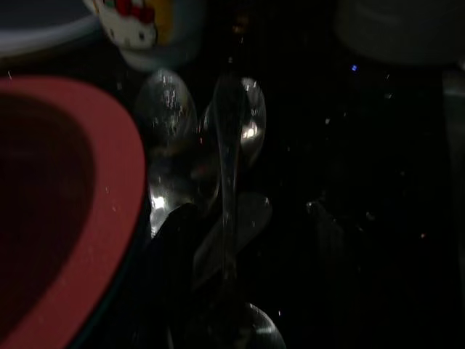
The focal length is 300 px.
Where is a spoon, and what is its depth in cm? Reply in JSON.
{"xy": [165, 113], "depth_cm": 14.6}
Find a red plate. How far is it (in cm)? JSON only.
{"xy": [73, 163], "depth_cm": 14.6}
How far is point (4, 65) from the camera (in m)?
0.219
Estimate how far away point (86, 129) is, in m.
0.151
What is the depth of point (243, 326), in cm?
9.7
